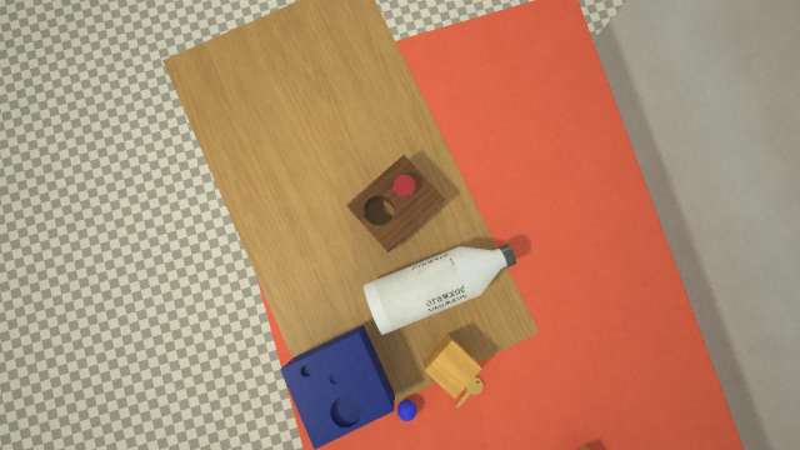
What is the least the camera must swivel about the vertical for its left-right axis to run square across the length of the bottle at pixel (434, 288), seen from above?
67 degrees.
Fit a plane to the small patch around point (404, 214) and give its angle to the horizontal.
0 degrees.
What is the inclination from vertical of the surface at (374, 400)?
90 degrees.
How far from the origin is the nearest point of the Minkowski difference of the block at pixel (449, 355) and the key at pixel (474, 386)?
0.01 m.
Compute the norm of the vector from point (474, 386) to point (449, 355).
0.08 m.
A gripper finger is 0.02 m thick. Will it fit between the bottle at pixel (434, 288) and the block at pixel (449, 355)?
Yes.
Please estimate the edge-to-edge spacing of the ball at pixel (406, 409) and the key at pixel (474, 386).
0.05 m.
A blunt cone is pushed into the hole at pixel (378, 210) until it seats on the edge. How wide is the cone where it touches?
0.04 m.
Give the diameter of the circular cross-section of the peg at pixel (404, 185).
0.03 m.
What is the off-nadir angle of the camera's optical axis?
6 degrees.
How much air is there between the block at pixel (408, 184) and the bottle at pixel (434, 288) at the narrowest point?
0.03 m.
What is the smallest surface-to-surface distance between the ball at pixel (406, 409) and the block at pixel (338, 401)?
0.01 m.
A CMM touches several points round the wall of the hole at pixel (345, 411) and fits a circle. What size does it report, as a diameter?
0.04 m.
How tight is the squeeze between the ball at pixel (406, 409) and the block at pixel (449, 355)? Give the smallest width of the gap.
0.05 m.
